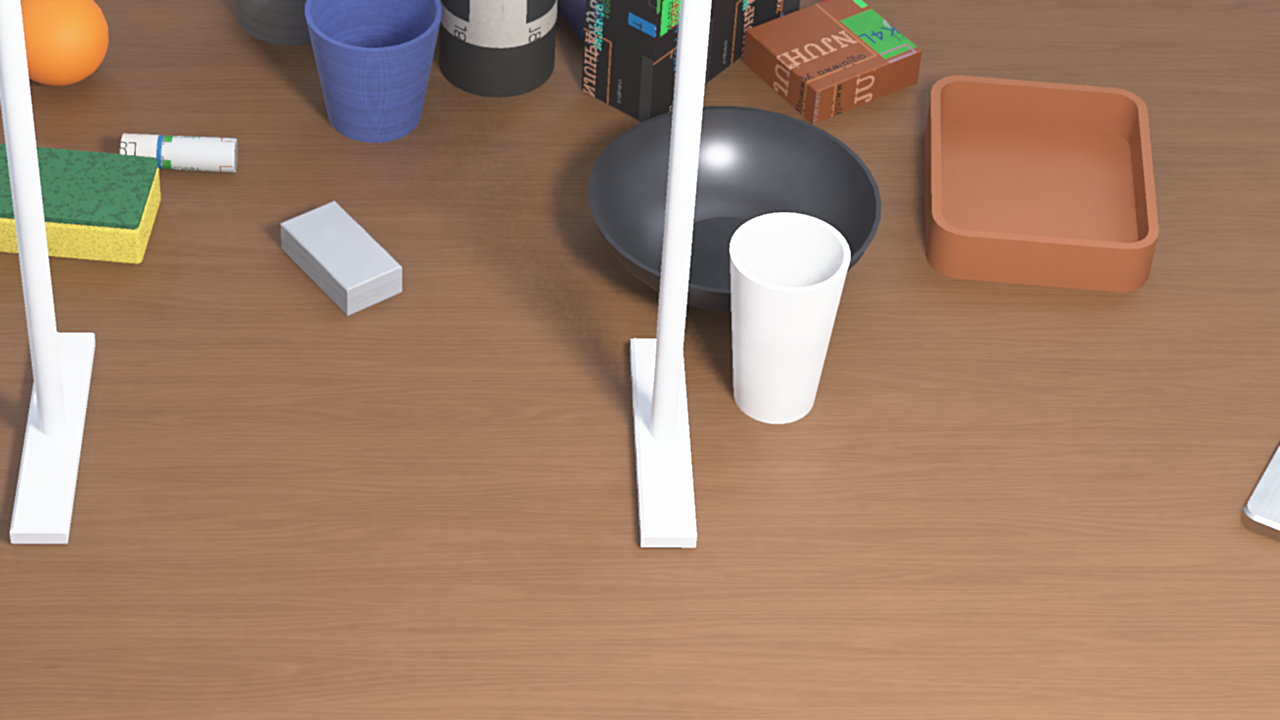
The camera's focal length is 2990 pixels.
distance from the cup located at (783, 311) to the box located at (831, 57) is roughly 0.33 m
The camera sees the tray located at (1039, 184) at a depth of 1.88 m.
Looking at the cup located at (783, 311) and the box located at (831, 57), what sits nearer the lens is the cup.
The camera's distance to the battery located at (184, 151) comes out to 1.84 m.
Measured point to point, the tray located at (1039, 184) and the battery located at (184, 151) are 0.53 m apart.
